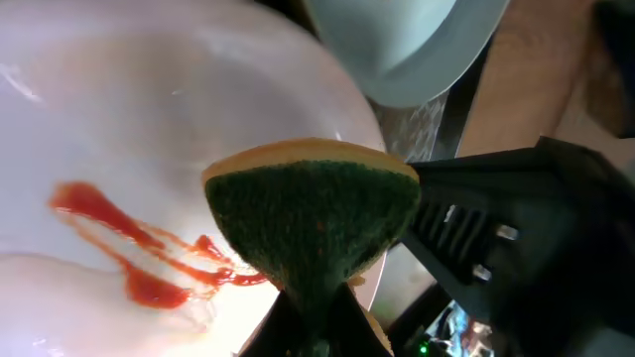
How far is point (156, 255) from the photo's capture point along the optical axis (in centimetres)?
11.7

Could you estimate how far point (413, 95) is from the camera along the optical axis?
0.172 meters

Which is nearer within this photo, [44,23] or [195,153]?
[44,23]

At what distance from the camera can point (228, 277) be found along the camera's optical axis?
0.482ft

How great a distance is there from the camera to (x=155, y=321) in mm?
128

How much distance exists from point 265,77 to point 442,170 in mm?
83

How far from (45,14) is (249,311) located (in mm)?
144

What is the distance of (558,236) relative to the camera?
11.3 cm

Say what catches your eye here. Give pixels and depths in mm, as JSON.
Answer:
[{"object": "yellow-and-green sponge", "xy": [313, 223], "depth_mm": 74}]

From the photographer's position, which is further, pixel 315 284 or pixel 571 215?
pixel 571 215

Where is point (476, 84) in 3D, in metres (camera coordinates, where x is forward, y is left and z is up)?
(0.264, -0.130, 0.078)

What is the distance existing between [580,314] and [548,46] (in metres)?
0.373

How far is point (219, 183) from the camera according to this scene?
0.074 metres

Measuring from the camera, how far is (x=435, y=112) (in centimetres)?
23.1

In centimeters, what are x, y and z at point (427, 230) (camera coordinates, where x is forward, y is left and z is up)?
(14.3, -4.8, -2.3)

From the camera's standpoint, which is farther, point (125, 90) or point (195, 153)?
point (195, 153)

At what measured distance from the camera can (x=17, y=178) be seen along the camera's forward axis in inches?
3.20
